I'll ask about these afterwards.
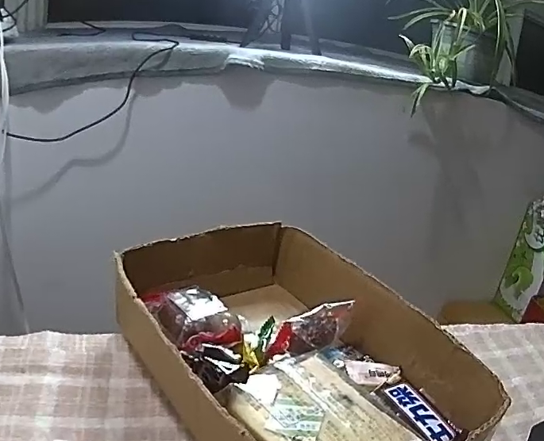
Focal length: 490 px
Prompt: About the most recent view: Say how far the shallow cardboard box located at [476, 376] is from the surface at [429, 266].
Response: 67.4 cm

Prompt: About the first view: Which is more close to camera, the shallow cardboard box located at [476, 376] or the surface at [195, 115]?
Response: the shallow cardboard box located at [476, 376]

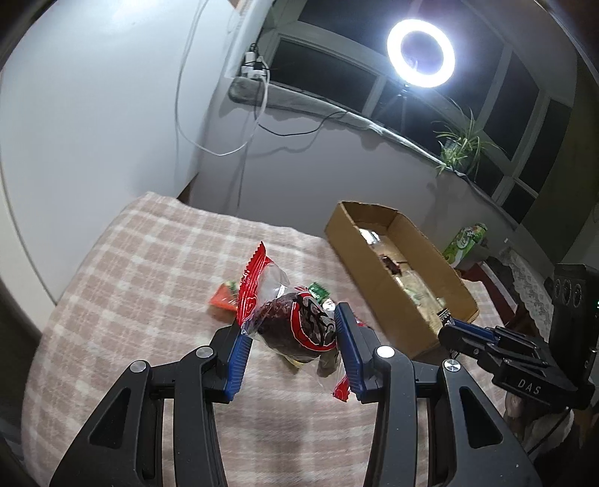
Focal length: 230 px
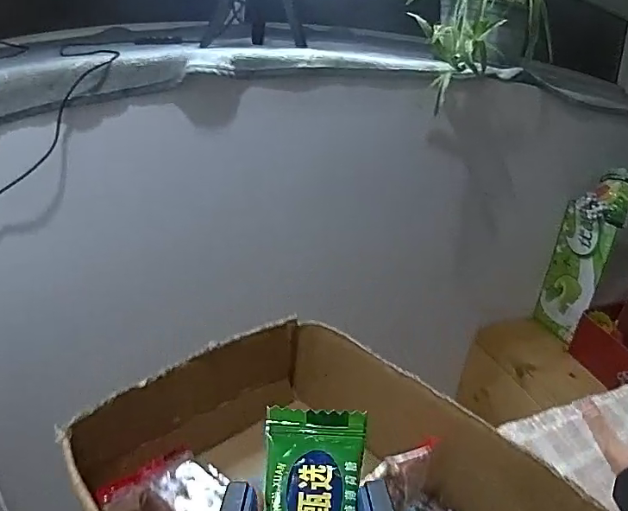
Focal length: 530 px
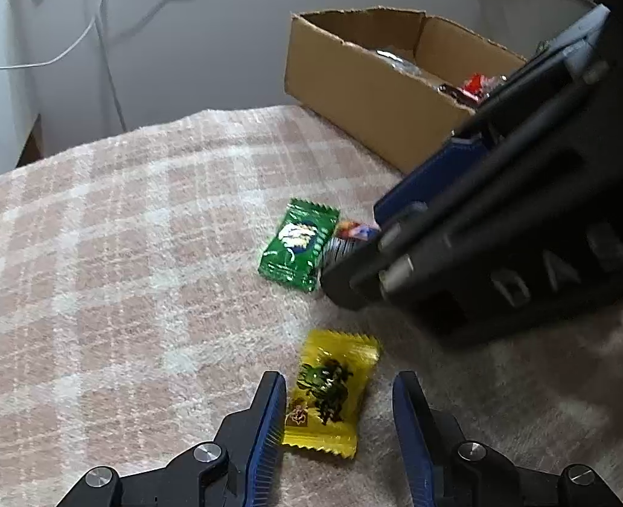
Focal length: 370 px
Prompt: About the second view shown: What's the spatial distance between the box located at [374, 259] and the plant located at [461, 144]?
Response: 72.4 cm

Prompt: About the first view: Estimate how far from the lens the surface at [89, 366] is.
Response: 32.4 cm

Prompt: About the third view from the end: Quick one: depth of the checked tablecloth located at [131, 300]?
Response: 18.4 cm

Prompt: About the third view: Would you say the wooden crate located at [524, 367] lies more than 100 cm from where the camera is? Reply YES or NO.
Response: NO

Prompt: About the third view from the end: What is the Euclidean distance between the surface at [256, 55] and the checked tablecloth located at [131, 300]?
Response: 84.2 cm

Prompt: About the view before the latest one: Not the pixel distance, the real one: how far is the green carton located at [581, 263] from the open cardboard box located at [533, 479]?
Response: 73.8 cm

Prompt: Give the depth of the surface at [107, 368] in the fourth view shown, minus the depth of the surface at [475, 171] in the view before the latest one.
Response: -64.1 cm

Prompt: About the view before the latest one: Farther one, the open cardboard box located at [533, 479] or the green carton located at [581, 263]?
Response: the green carton

